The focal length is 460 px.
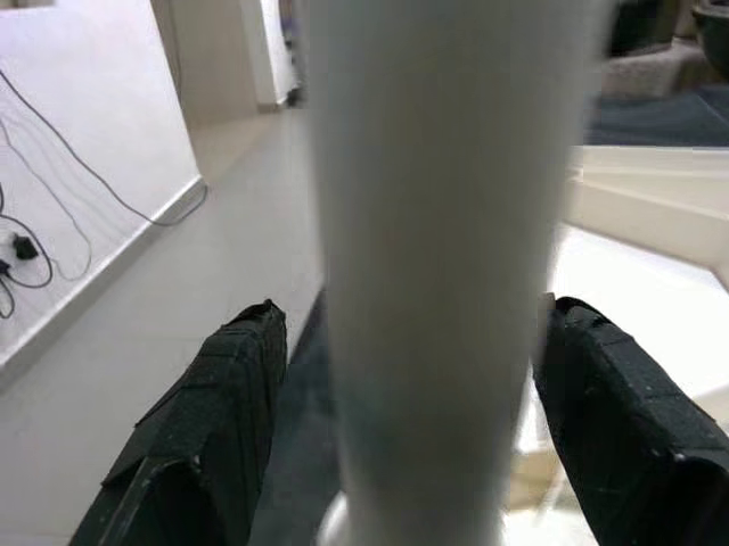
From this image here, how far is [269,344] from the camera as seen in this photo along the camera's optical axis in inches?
3.66

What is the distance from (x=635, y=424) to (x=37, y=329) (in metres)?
1.502

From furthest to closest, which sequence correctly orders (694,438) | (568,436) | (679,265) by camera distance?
(679,265), (568,436), (694,438)

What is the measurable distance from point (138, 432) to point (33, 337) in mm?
1449

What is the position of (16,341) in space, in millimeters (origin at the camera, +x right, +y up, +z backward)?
(-904, -186, -1174)

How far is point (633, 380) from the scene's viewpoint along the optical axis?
6.7 centimetres

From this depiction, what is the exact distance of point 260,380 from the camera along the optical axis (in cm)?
8.4

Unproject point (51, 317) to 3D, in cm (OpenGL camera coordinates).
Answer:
(-88.6, -13.6, -127.9)

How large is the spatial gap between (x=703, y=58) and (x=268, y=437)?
1.079m

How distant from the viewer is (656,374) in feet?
0.225

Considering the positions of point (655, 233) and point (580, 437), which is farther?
point (655, 233)

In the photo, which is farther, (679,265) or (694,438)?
(679,265)

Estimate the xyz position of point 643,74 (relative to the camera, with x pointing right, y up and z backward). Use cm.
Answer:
(52.4, 37.2, -87.3)

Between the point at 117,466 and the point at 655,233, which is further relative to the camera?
the point at 655,233

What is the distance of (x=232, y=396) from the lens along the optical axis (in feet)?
0.230

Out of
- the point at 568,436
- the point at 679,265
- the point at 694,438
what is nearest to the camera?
the point at 694,438

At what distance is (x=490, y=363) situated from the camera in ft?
0.237

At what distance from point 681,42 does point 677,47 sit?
0.017 metres

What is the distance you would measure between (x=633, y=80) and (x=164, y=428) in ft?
3.444

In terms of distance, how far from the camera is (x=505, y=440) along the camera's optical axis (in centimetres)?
8.1

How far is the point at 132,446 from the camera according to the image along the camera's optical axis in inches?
2.52

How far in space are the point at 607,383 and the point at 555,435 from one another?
2.3 cm

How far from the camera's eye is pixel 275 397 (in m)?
0.094
